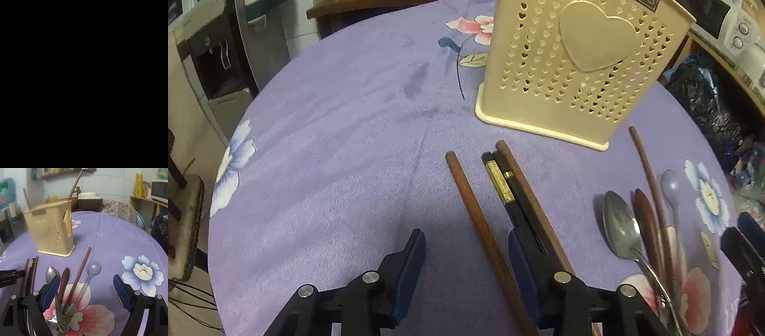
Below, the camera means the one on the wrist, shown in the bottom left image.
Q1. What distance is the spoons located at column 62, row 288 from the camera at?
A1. approximately 16.8 centimetres

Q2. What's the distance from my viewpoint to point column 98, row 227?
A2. approximately 40.3 centimetres

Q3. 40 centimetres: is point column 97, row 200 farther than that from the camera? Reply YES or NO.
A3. YES

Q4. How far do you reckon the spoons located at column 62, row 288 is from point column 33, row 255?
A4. approximately 18.7 centimetres

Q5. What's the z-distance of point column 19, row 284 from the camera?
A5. approximately 17.9 centimetres

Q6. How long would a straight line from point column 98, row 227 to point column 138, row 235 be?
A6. approximately 19.6 centimetres

